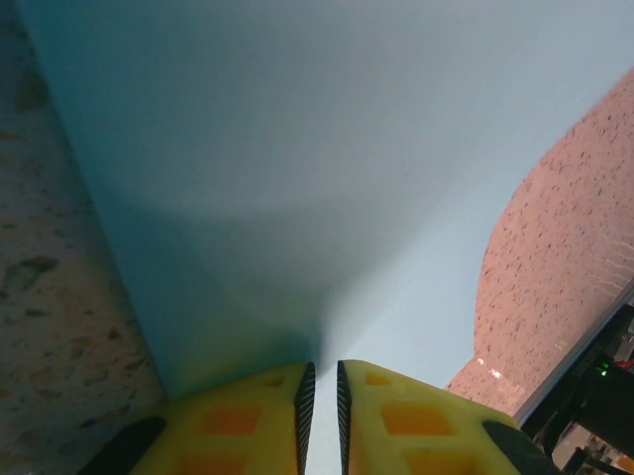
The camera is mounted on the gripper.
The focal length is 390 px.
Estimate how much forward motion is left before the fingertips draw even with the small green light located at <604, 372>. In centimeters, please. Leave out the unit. 17.1
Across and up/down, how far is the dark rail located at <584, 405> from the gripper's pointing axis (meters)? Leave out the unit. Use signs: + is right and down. +0.218, +0.196
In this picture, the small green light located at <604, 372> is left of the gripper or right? right
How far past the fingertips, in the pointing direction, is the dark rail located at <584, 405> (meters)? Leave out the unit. 0.155
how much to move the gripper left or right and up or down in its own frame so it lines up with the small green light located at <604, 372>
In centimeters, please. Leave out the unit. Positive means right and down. +23.7, +17.4
